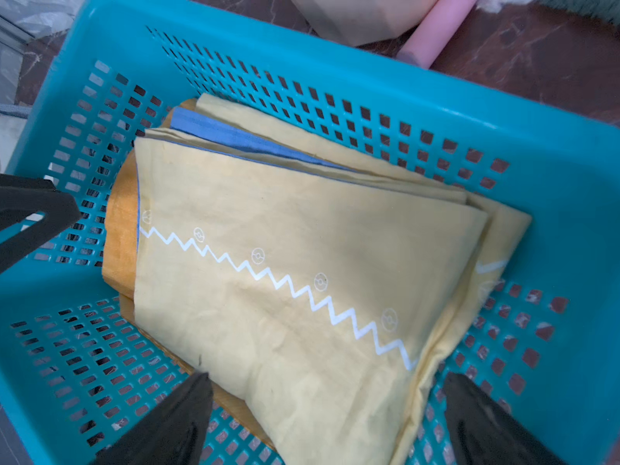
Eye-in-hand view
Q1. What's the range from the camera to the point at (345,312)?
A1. roughly 155 millimetres

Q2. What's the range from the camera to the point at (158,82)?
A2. roughly 243 millimetres

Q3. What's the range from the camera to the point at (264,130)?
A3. roughly 188 millimetres

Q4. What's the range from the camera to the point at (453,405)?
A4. roughly 88 millimetres

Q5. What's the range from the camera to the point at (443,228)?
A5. roughly 129 millimetres

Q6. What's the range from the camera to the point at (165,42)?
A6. roughly 200 millimetres

